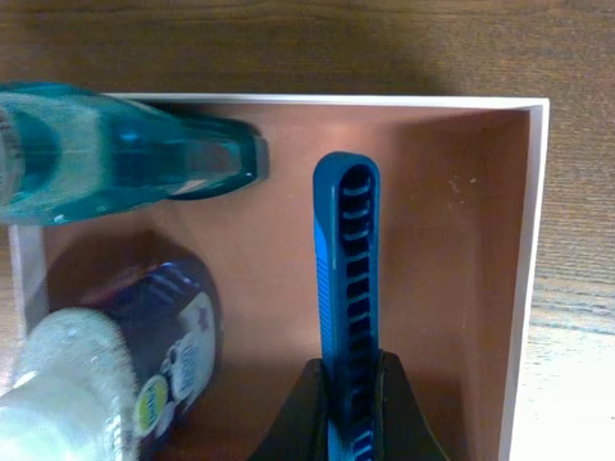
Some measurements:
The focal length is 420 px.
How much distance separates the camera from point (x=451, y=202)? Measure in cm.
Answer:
Somewhere near 22.1 cm.
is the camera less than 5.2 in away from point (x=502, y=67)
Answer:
No.
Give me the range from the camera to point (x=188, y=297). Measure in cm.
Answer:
Somewhere near 22.3 cm.
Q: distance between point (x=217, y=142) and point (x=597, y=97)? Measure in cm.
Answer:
Somewhere around 19.0 cm.
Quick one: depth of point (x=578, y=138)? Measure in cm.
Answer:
Point (x=578, y=138) sits about 20.6 cm away.
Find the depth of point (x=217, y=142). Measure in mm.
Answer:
171 mm, roughly.
